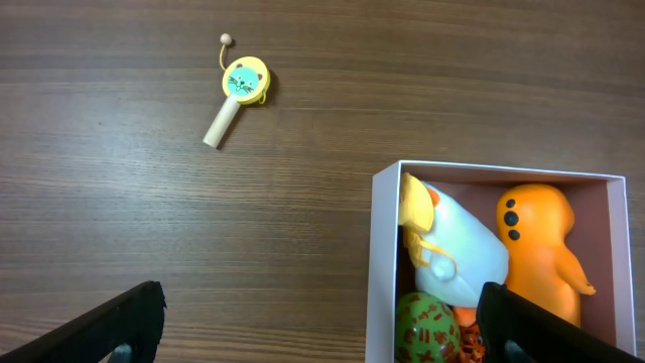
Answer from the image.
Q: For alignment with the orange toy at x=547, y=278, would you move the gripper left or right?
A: right
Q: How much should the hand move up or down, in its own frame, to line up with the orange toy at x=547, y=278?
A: 12.5 centimetres down.
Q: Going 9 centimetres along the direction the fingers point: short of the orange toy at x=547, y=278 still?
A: Yep.
